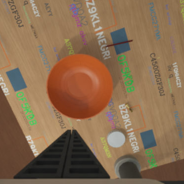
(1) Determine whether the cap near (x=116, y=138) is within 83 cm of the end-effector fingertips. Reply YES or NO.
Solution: YES.
